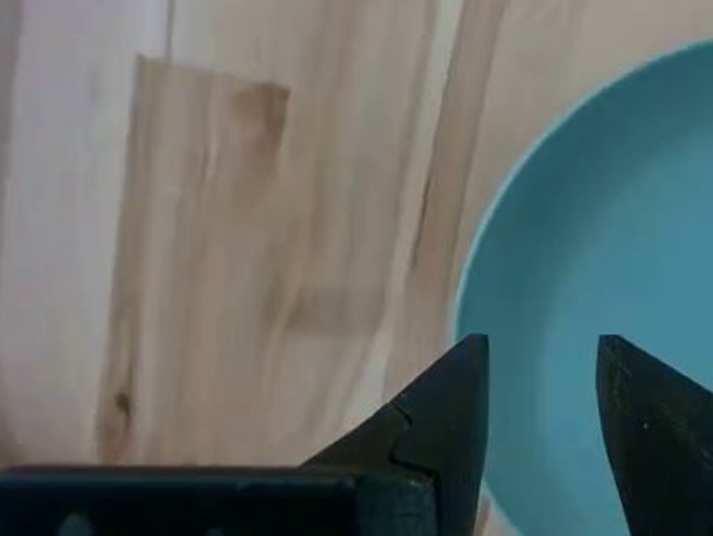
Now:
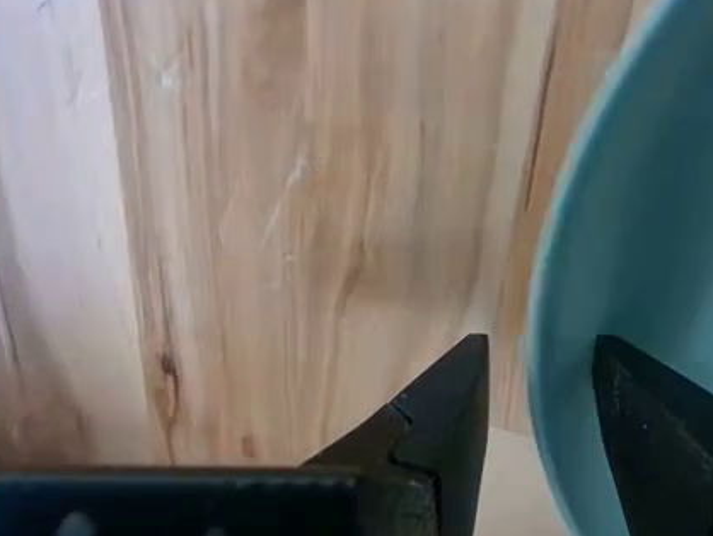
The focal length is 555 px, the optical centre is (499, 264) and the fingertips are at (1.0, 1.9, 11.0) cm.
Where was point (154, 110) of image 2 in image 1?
[156, 208]
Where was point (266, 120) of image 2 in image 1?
[244, 215]
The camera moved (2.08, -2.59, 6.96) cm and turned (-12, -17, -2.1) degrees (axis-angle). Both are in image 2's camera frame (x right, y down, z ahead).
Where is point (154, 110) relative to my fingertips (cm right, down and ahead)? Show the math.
In image 1: (156, 208)
Lens distortion: small
Corrected for the turn = (156, 208) rotated by (12, 17, 2.1) degrees = (348, 91)
Disparity in x = 348 - 154 = 194 px
Pixels from centre = 348 - 499 = -151 px
Depth = (focal length · move right - pixels from centre · move ahead) / disparity = (555 · 2.08 - (-151) · 6.96) / 194 = (1154.4 - (-1050.96)) / 194 = 2205.36 / 194 = 11.4 cm
Right of the camera = (x - centre x) · depth / focal length = (154 - 499) · 11.4 / 555 = -7.1 cm
Down from the camera = (y - centre y) · depth / focal length = (110 - 264) · 11.4 / 555 = -3.2 cm
Offset = (right, down, depth) - fingertips = (-7.1, -3.2, 11.4) - (1.0, 1.9, 11.0) = (-8.1, -5.1, 0.4) cm
Between the fingers? no
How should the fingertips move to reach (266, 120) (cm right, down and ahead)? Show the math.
In image 1: (244, 215)
Lens distortion: small
Corrected for the turn = (244, 215) rotated by (12, 17, 2.1) degrees = (422, 96)
Disparity in x = 422 - 266 = 156 px
Pixels from centre = 422 - 499 = -77 px
Depth = (focal length · move right - pixels from centre · move ahead) / disparity = (555 · 2.08 - (-77) · 6.96) / 156 = (1154.4 - (-535.92)) / 156 = 1690.32 / 156 = 10.8 cm
Right of the camera = (x - centre x) · depth / focal length = (266 - 499) · 10.8 / 555 = -4.5 cm
Down from the camera = (y - centre y) · depth / focal length = (120 - 264) · 10.8 / 555 = -2.8 cm
Offset = (right, down, depth) - fingertips = (-4.5, -2.8, 10.8) - (1.0, 1.9, 11.0) = (-5.5, -4.7, -0.2) cm
Between the fingers? no
